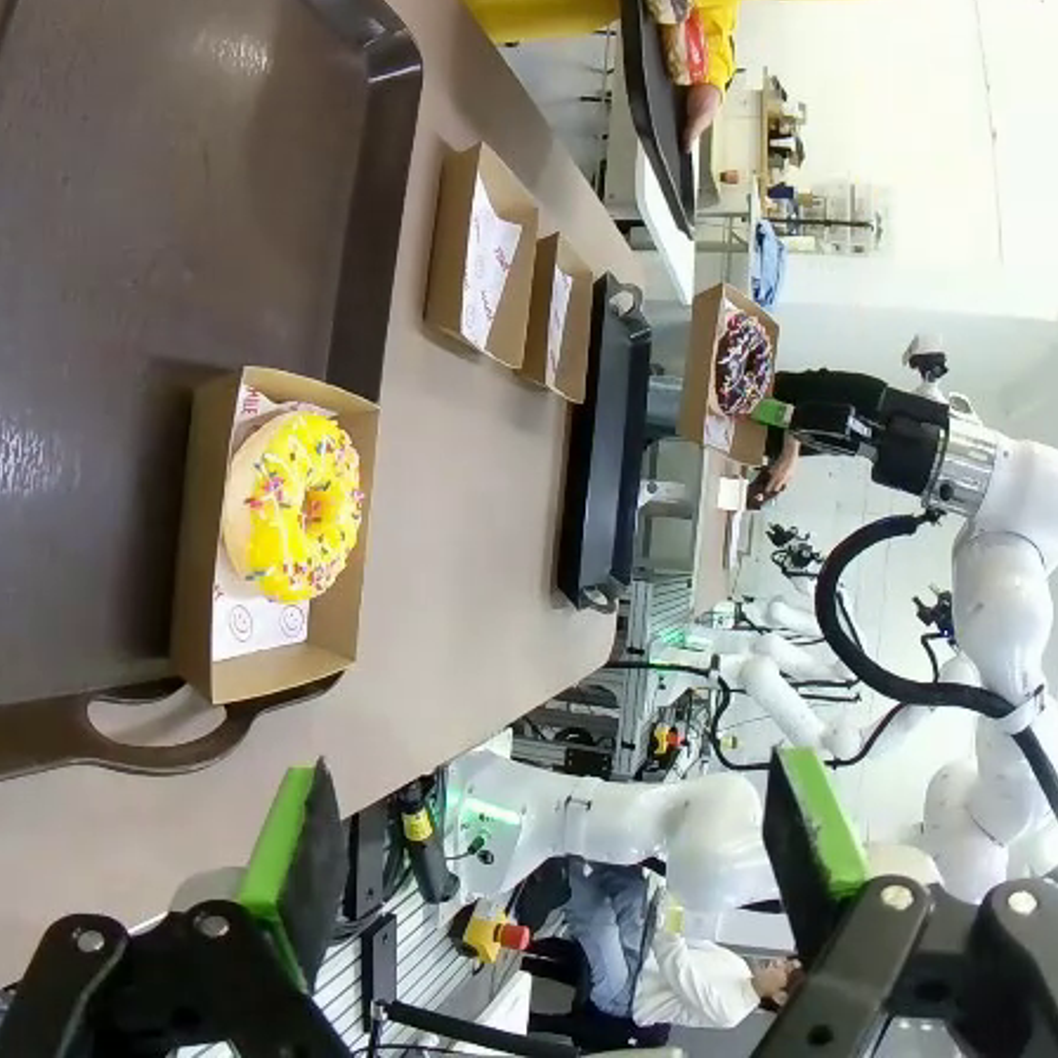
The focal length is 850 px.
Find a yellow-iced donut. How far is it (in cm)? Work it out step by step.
Location: (294, 501)
Opposite edges: (292, 414), (292, 601)
Size in the image = 601 - 414 = 187 px
Real size ≈ 8.9 cm
Distance from the camera = focal length * real size / size in the image = 850 * 8.9 / 187 = 40.5 cm
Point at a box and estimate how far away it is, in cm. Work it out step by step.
Location: (294, 667)
Opposite edges: (259, 695), (290, 375)
Size in the image = sqrt((290 - 259)^2 + (695 - 375)^2) = 321 px
Real size ≈ 15.0 cm
Distance from the camera = focal length * real size / size in the image = 850 * 15.0 / 321 = 39.7 cm
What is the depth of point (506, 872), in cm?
109.6
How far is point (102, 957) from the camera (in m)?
0.082
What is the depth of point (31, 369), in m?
0.268
